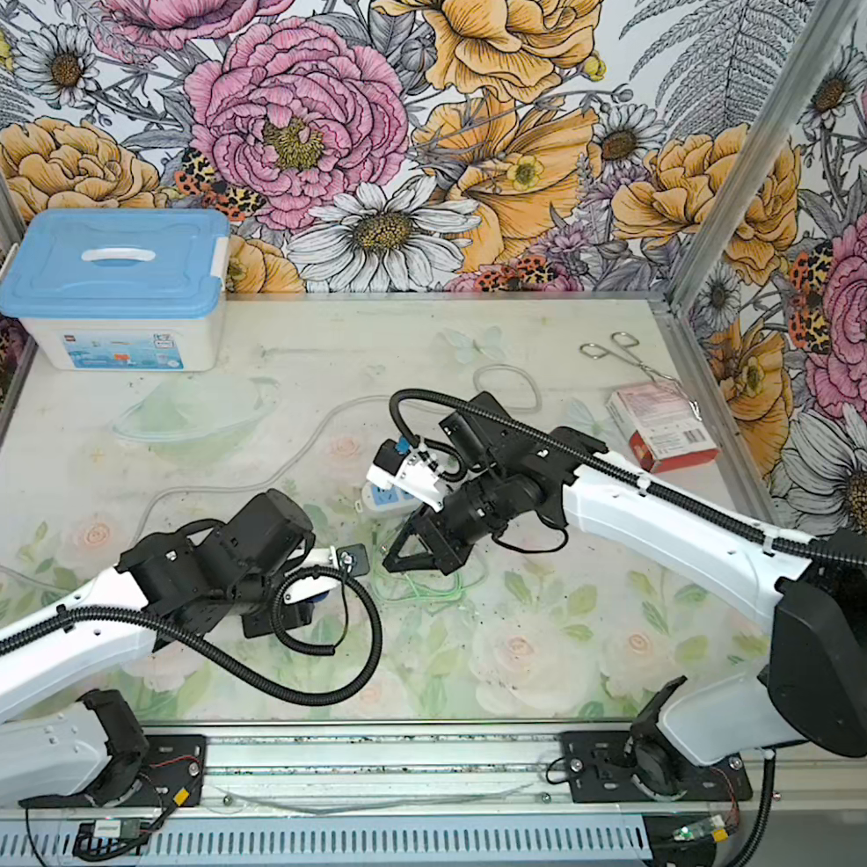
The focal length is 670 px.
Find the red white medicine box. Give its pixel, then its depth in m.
(664, 432), 1.002 m
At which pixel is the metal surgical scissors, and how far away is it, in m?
(625, 343), 1.171 m
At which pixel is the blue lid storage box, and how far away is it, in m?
(99, 311), 0.990 m
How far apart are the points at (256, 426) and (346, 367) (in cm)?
18.7
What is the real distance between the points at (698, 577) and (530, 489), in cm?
14.6
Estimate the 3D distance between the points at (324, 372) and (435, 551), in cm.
49.3
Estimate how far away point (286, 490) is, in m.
0.988
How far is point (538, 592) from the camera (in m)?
0.889
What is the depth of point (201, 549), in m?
0.608
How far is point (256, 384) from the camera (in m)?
1.120
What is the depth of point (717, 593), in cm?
49.8
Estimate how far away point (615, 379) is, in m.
1.138
